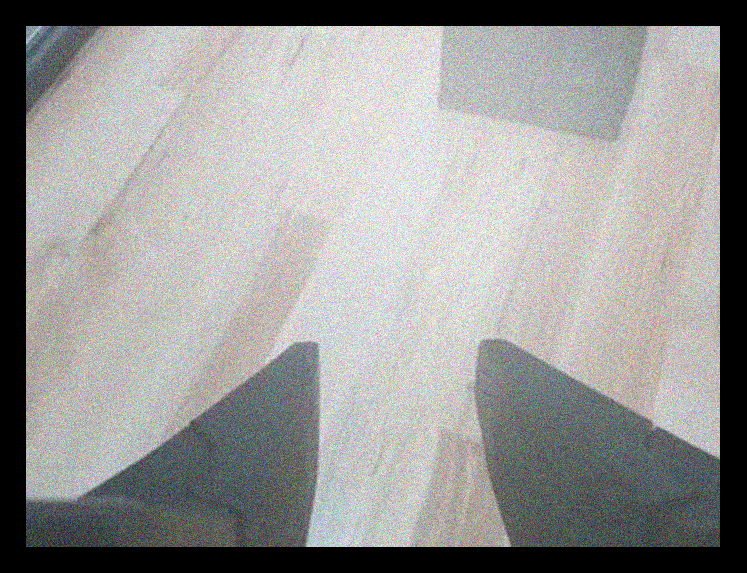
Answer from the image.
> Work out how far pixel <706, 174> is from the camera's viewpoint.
37.5 cm
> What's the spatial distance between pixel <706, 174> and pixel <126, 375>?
32.4 cm
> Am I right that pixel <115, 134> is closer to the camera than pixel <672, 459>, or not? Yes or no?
no
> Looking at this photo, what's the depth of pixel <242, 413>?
7.8 cm
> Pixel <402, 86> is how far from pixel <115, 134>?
18.2 cm
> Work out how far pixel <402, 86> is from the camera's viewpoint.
42.0 cm
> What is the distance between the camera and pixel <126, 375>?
34.0 cm
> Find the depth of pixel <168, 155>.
40.6 cm
